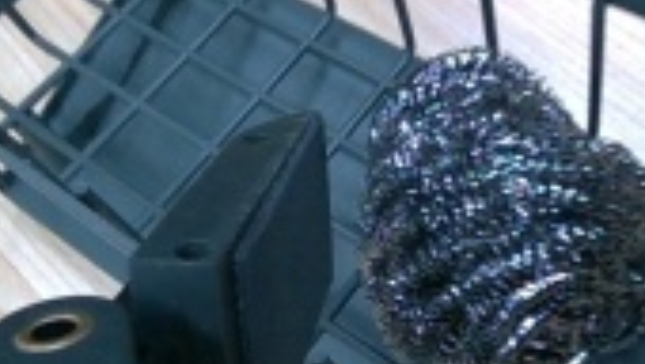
(1) The surface at [627, 62] and the surface at [130, 142]: distance? Measure in millimeters. Roughly is fine. Number only.
Solution: 152
(2) Let me know the depth of the steel wool scourer located at [517, 225]. Measure in millimeters. Roughly is fine. Number only.
Solution: 131
